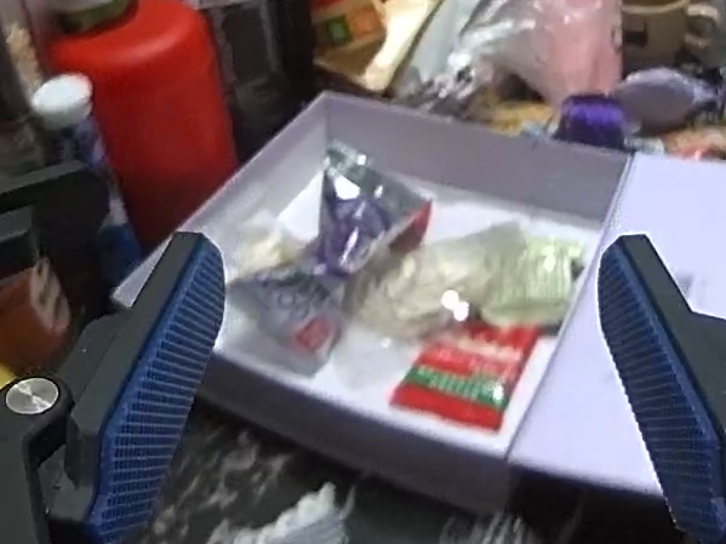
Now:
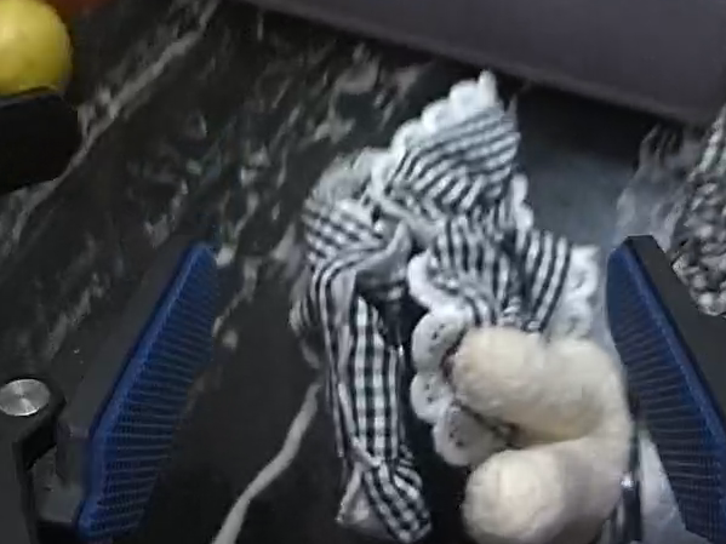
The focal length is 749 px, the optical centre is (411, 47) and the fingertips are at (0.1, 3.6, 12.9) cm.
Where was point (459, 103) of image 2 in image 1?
[304, 511]
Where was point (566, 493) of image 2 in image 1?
out of view
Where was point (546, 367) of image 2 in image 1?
out of view
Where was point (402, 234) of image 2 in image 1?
out of view
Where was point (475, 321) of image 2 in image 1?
out of view
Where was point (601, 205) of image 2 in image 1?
out of view
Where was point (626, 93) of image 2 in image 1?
[436, 488]
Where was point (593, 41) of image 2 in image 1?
[409, 459]
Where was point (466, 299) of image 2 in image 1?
out of view
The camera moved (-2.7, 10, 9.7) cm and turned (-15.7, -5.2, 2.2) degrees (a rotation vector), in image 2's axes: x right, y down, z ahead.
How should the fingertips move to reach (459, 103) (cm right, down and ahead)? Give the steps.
Same point in image 1: (304, 511)
Lens distortion: too large to triangulate
Depth by eye ≈ 21.7 cm
Right of the camera = (x - centre x) × depth / focal length = (459 - 411) × 21.7 / 749 = 1.4 cm
Down from the camera = (y - centre y) × depth / focal length = (103 - 47) × 21.7 / 749 = 1.6 cm
Offset = (right, down, depth) - fingertips = (1.4, 1.6, 21.7) - (0.1, 3.6, 12.9) = (1.3, -2.0, 8.8) cm
Between the fingers? no
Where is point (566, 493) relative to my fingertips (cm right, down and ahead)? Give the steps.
Same point in image 1: out of view, so can't triangulate
Depth by eye ≈ 12.8 cm
Right of the camera ≈ 3.1 cm
Down from the camera ≈ 8.9 cm
Offset = (right, down, depth) - fingertips = (3.1, 8.9, 12.8) - (0.1, 3.6, 12.9) = (3.0, 5.3, -0.1) cm
Between the fingers? no
